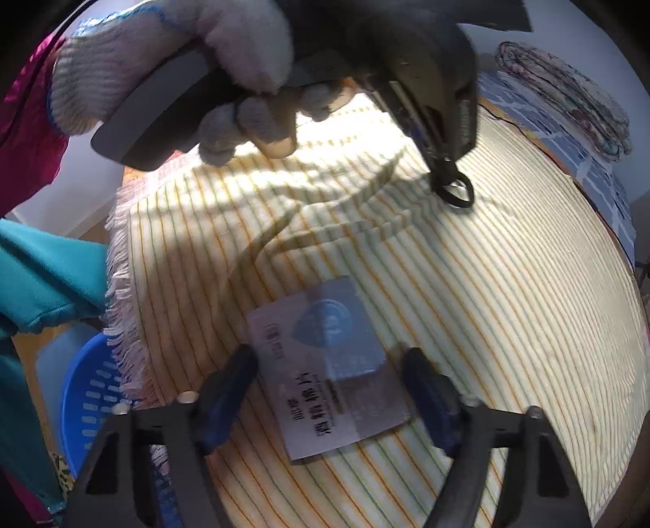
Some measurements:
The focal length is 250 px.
Out of pixel column 190, row 387 and pixel column 254, row 125, which is closer in?
Answer:
Pixel column 254, row 125.
Out of pixel column 505, row 176 and pixel column 189, row 236, which is closer in?
Answer:
Pixel column 189, row 236.
Out of pixel column 148, row 123 and pixel column 386, row 186, which is closer in?
Answer:
Pixel column 148, row 123.
what is distance of pixel column 322, row 421 to the camera
Use millimetres. No need to be exact.
Answer:
109 millimetres.
how far is pixel column 386, row 186 from pixel column 322, row 421 in real life
Use millimetres. No need to be exact.
Answer:
159 millimetres.
what's the real distance pixel column 505, row 176 to pixel column 190, row 387
Use millimetres. No need to be exact.
Answer:
316 millimetres.
need distance pixel column 254, row 125 to pixel column 189, row 236
Use millimetres. No need to be exact.
Answer:
95 millimetres.
